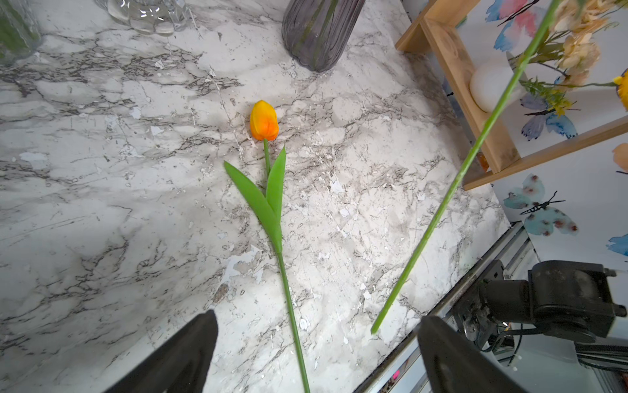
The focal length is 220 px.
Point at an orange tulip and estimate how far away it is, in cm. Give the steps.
Location: (265, 127)
Opposite edges: (250, 120), (277, 120)
Apparent size = 277 - 250 = 27 px
Real size: about 3.1 cm
Distance from the camera = focal length * real size / apparent size = 220 * 3.1 / 27 = 25.3 cm
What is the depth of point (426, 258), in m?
0.36
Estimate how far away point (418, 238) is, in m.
0.37
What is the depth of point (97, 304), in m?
0.17
